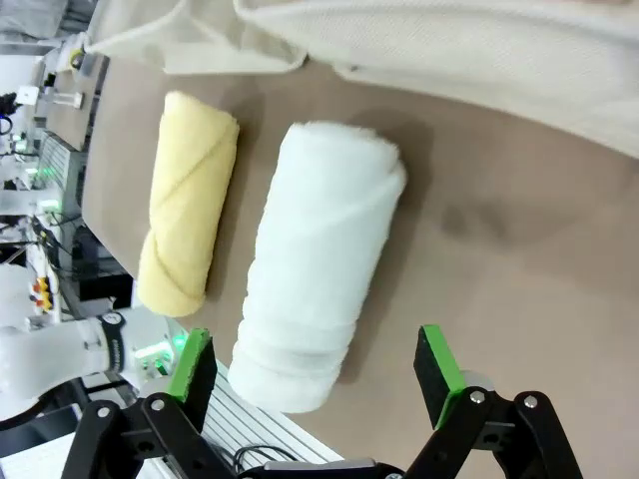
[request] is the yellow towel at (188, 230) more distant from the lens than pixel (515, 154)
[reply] yes
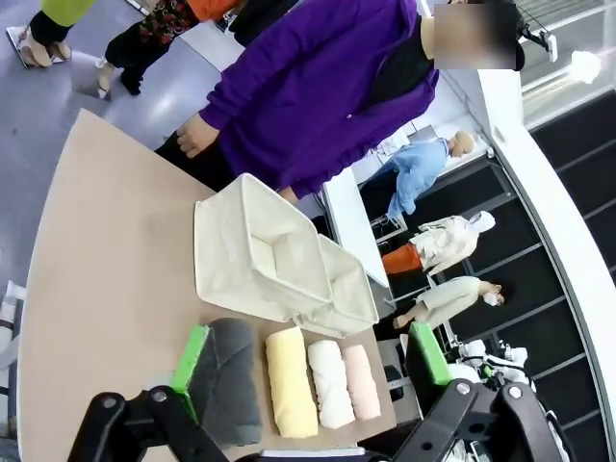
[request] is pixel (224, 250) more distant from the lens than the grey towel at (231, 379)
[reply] yes
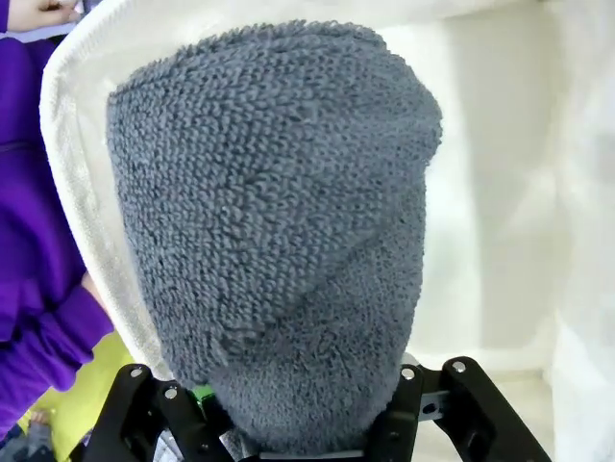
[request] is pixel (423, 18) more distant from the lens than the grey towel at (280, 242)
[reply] yes
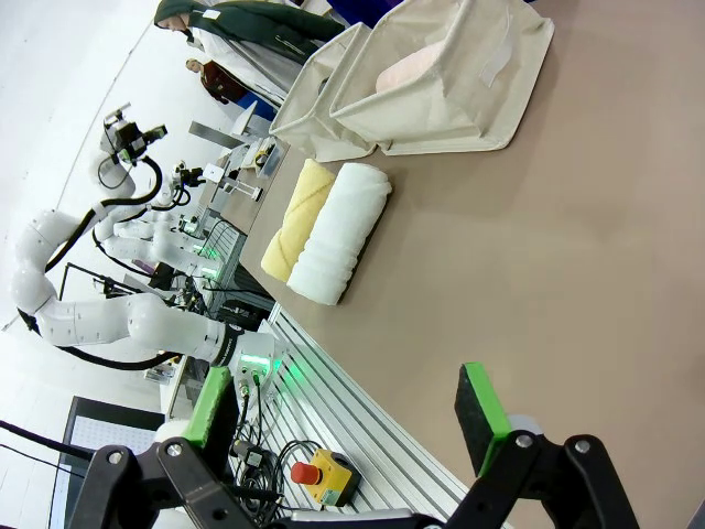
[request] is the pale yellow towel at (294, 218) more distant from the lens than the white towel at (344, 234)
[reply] yes
